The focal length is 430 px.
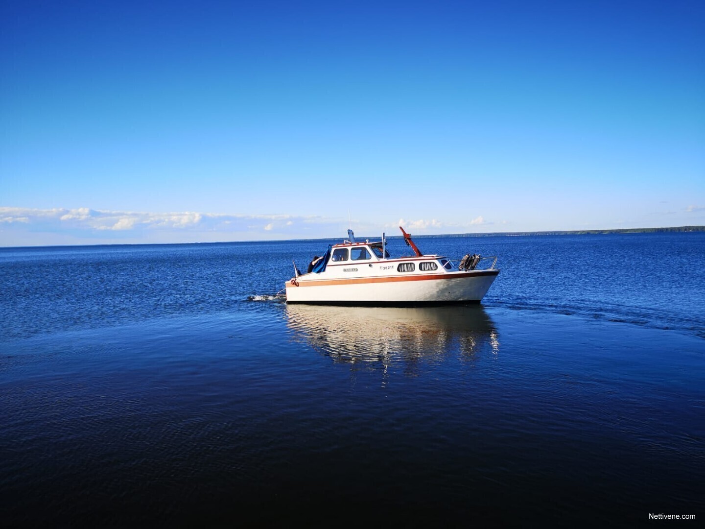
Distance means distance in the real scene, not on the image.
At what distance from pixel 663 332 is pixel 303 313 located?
17.0m

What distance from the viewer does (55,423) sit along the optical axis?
9.62m

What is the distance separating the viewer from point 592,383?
1154 cm

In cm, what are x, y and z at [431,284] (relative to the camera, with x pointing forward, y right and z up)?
(2402, 443, -115)

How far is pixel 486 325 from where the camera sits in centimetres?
1964

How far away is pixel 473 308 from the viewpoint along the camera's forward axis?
24.2 metres

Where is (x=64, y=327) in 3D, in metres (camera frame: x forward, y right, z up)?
(20.77, -14.04, -3.07)

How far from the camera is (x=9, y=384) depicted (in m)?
12.4

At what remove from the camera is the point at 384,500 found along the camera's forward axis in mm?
6734

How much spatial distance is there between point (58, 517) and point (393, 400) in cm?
693

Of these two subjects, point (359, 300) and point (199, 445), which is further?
point (359, 300)

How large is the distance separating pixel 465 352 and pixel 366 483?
8900 millimetres

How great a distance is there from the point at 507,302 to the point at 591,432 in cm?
1761

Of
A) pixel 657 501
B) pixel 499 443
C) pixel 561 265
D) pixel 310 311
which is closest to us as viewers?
pixel 657 501

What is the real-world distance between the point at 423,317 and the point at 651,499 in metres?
15.6

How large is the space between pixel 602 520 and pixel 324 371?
8.47m

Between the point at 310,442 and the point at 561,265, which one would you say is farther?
the point at 561,265

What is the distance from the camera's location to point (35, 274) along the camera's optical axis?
57.8m

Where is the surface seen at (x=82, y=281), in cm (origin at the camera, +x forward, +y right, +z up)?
(4512, -2855, -179)

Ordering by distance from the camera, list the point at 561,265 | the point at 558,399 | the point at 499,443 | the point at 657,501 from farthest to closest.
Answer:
the point at 561,265 → the point at 558,399 → the point at 499,443 → the point at 657,501

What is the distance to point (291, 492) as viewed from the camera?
6.98m

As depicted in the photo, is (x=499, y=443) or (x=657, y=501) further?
(x=499, y=443)

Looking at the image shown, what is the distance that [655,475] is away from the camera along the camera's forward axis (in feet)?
23.7
